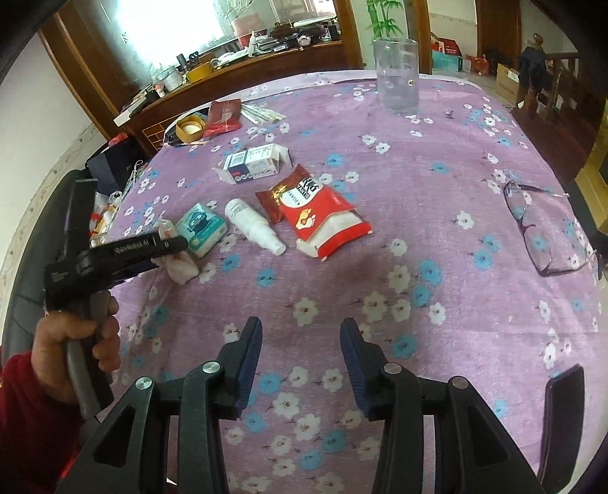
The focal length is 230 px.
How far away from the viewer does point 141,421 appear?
0.150ft

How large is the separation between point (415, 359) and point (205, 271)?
246mm

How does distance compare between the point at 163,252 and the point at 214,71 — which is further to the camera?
the point at 214,71

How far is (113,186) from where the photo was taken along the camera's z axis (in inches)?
36.48

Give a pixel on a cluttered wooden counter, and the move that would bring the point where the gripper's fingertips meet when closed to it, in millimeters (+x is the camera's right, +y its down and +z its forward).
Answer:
(243, 65), offset (-197, -724, 448)

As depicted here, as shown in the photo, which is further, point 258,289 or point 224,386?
point 258,289

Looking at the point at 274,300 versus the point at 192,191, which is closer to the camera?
the point at 274,300

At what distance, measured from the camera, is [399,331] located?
0.604 ft

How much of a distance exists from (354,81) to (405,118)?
24.1 centimetres

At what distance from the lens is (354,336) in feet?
0.329

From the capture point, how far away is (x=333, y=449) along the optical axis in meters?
0.147

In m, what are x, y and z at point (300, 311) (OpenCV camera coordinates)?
(0.001, 0.046, 0.216)

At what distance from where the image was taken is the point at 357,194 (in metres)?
0.270

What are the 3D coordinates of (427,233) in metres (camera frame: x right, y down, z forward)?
(0.135, -0.031, 0.220)

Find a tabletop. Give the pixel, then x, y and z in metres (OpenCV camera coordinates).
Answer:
(437, 182), at (0.176, -0.101, 0.248)

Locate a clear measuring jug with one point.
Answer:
(395,72)

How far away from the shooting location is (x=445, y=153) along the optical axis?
268 mm

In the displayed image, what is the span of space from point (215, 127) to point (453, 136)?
47.2 centimetres

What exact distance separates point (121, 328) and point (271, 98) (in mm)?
600

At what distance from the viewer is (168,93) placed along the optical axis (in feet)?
2.335
